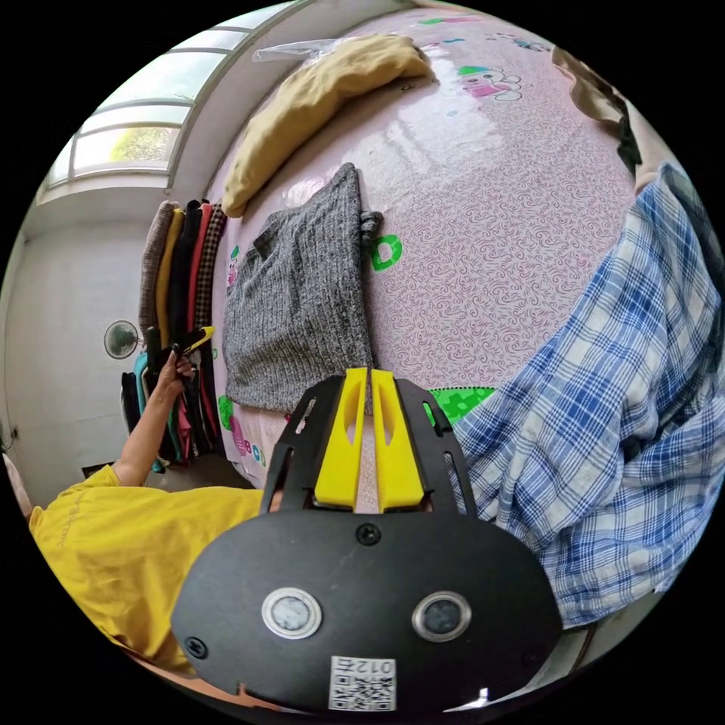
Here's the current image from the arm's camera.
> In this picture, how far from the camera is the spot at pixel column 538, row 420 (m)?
About 0.112 metres from the camera.
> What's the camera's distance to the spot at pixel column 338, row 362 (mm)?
The camera is 276 millimetres from the spot at pixel column 338, row 362.
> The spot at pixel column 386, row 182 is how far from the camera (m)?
About 0.215 metres from the camera.
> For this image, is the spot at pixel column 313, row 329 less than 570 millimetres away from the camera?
yep
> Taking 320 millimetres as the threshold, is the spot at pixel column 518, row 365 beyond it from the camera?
nope
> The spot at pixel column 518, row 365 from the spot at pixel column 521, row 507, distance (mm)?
Around 117 millimetres.
